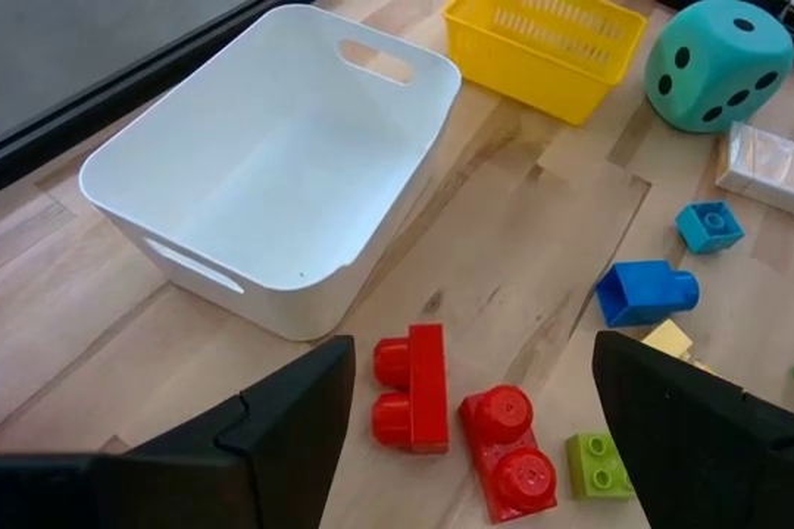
the yellow basket at pixel (524, 56) lateral offset from the jaws: Right by 0.061 metres.
the white bin at pixel (256, 181) L/R of the gripper: Left.
the teal die at pixel (719, 60) forward separation from the gripper tips along the tool axis: 0.306 metres.
delta to the red block at pixel (409, 410) (gripper frame): Left by 0.022 metres, down by 0.094 metres, forward by 0.105 metres.
the teal die at pixel (719, 60) vertical alignment error from the gripper's centerline, hand camera: Up by 0.083 metres.
Euclidean distance to the blue block at pixel (644, 291) from fingertips: 0.219 metres.
